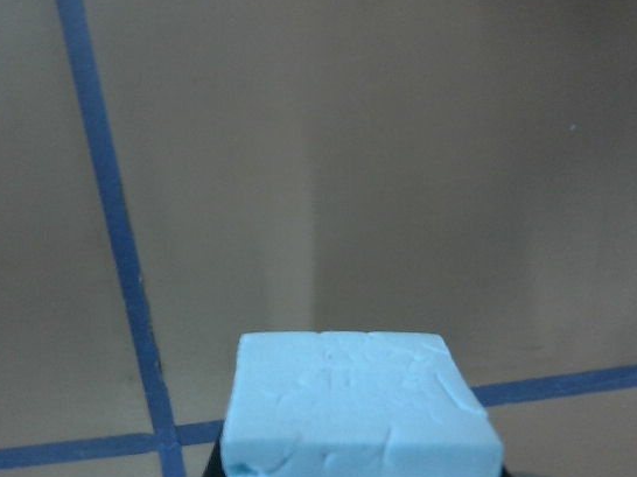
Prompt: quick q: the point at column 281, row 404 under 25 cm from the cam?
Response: Yes

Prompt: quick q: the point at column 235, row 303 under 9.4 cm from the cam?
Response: No

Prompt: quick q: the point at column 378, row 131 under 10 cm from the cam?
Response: No

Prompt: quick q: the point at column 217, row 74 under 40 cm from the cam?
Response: Yes

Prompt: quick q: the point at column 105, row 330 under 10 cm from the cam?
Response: No

